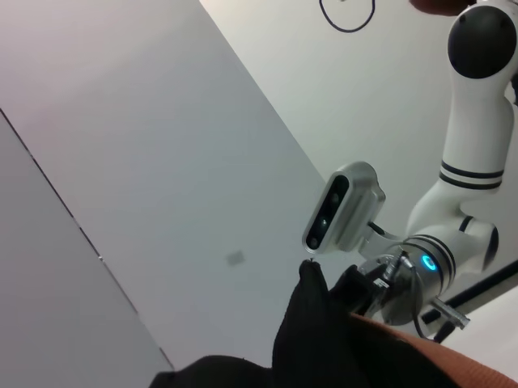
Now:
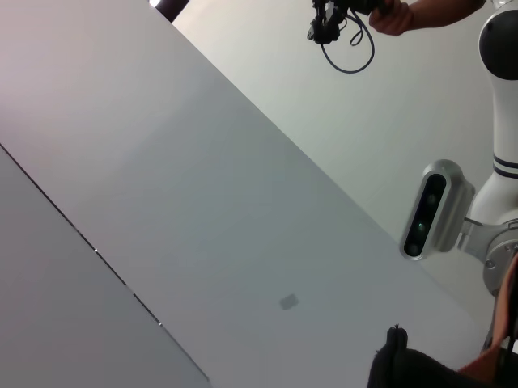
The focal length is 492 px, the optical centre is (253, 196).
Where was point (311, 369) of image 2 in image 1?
[245, 325]
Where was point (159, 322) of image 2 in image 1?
[99, 255]
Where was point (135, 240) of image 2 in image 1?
[89, 172]
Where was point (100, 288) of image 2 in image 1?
[45, 214]
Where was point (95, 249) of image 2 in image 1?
[44, 174]
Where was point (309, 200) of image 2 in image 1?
[273, 163]
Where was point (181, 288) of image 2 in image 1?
[129, 229]
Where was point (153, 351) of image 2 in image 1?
[91, 286]
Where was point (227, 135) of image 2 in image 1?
[202, 82]
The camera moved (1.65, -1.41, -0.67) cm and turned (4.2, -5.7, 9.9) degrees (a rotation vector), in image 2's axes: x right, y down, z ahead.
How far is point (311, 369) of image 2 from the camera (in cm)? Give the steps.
Match in image 1: (245, 325)
Lens distortion: small
With the camera's turn undone = (245, 325) rotated by (-4.2, 5.7, -9.9) degrees = (320, 360)
Shift in x = 320 - 311 = 9 px, too small to triangulate
Depth ≈ 81.6 cm
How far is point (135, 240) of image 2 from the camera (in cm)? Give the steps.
Match in image 1: (89, 172)
Lens distortion: small
With the camera's turn undone = (89, 172) rotated by (-4.2, 5.7, -9.9) degrees = (143, 232)
Shift in x = 143 - 135 = 8 px, too small to triangulate
Depth ≈ 90.6 cm
